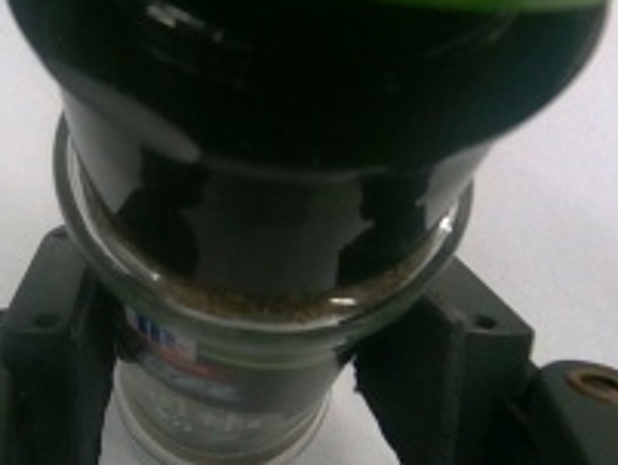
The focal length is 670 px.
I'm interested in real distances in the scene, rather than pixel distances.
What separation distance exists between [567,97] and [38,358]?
162 millimetres

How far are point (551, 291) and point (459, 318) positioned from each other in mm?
90

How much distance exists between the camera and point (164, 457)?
0.119 metres

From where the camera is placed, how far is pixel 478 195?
169 millimetres

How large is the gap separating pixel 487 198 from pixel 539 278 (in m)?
0.022

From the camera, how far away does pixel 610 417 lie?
0.068 m

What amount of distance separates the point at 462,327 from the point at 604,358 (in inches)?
3.56

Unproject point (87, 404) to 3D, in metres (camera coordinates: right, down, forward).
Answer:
(-0.025, 0.020, 0.073)

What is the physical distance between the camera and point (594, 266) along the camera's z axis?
0.164m

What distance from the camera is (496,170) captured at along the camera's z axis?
0.173m

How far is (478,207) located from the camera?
0.548ft

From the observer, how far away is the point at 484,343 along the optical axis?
0.246 ft

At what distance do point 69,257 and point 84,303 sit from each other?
11 mm

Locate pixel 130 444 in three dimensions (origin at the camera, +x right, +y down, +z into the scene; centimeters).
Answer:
(-3.2, 3.8, 11.6)

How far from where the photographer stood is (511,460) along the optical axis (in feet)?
0.244

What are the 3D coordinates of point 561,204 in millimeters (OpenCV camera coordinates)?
(58, -7, 172)

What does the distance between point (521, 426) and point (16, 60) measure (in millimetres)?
152

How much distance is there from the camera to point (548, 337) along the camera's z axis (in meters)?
0.153
